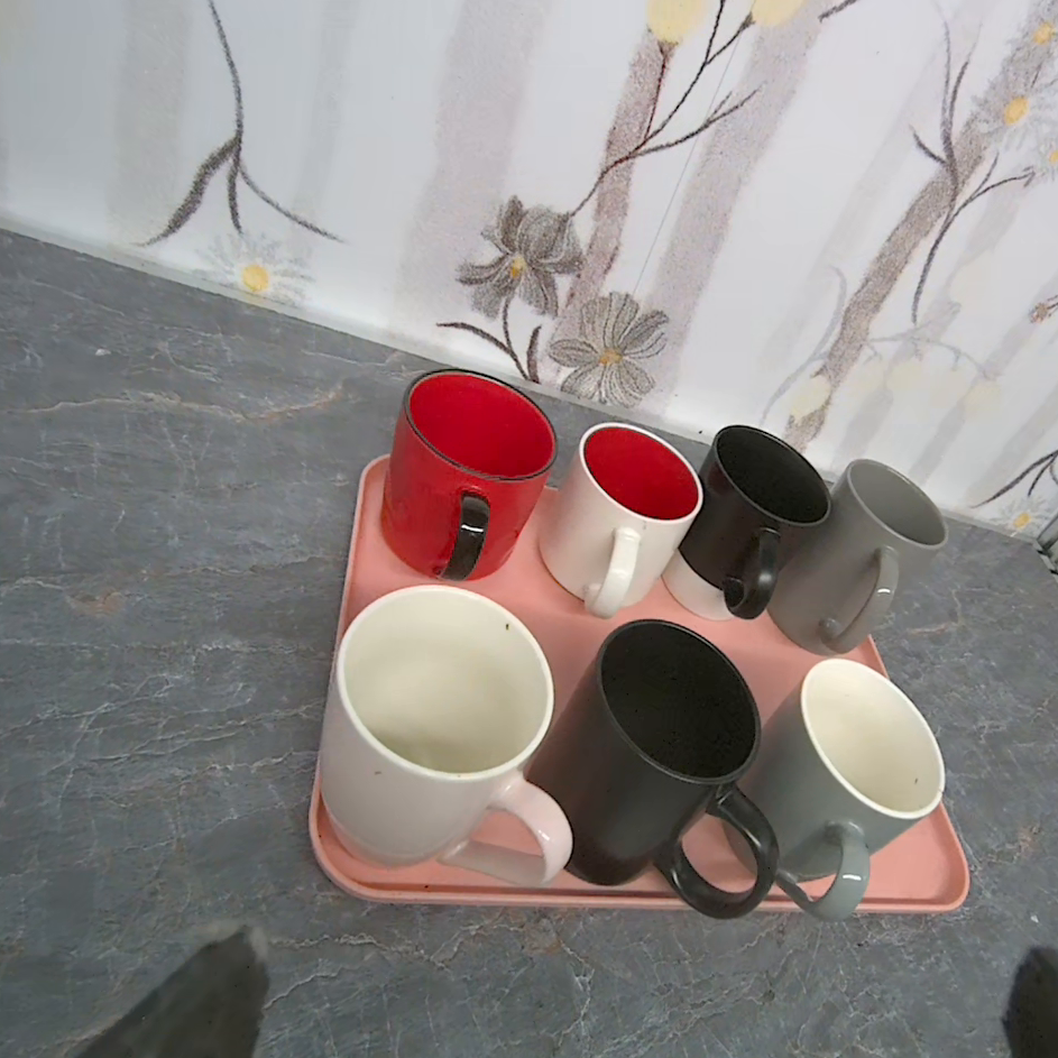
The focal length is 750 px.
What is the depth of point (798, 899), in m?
0.353
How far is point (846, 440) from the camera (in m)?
0.779
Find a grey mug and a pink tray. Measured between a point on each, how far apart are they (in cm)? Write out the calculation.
Grey mug: pixel (872, 546), depth ≈ 48.6 cm
Pink tray: pixel (917, 874), depth ≈ 45.4 cm
Difference across the image ≈ 18.6 cm
Depth difference = 48.6 - 45.4 = 3.2 cm
Distance = √(difference across the image² + depth difference²) = √(18.6² + 3.2²) = 18.9 cm
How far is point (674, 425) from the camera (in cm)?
73.0
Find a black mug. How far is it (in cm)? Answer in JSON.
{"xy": [678, 687], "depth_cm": 37.4}
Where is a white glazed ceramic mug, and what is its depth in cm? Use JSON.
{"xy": [439, 710], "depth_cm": 34.0}
